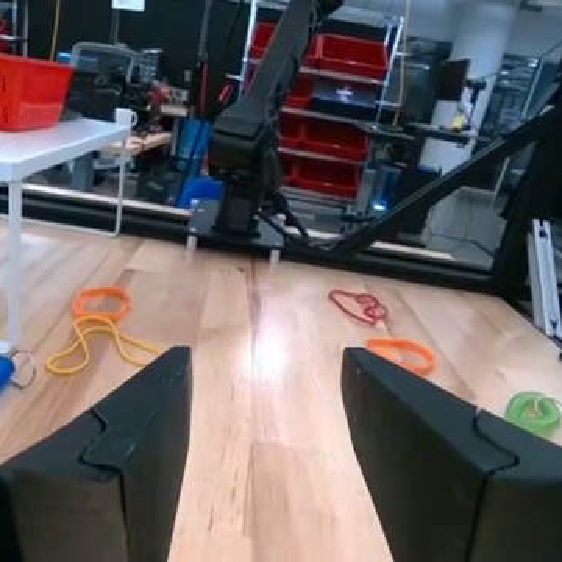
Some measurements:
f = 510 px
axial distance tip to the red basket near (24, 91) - 337 mm
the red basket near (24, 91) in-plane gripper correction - left: 172 mm; up: 64 mm
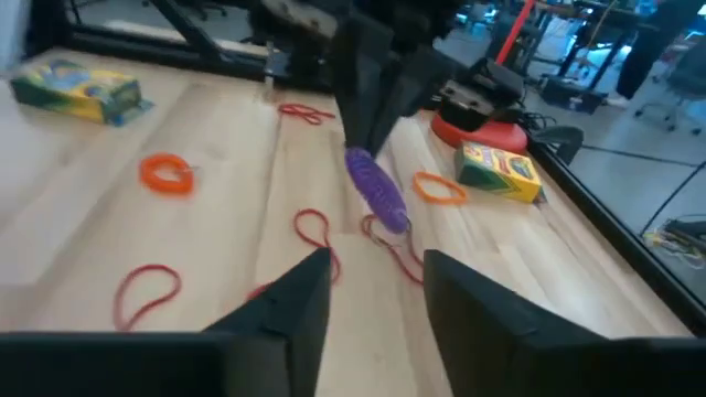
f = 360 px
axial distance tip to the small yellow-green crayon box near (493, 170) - 320 mm
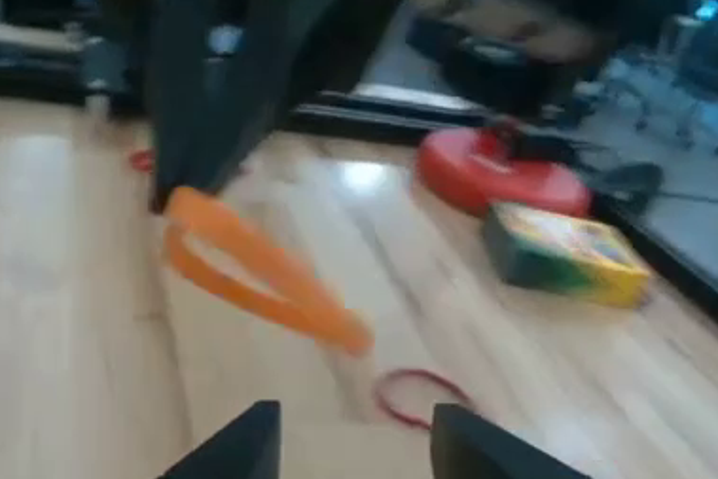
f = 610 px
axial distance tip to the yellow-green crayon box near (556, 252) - 294 mm
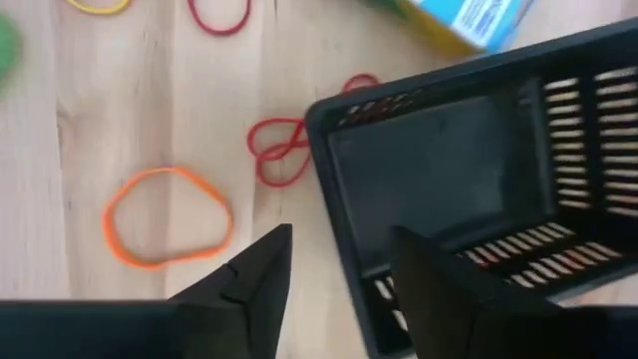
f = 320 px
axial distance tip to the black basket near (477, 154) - 83 mm
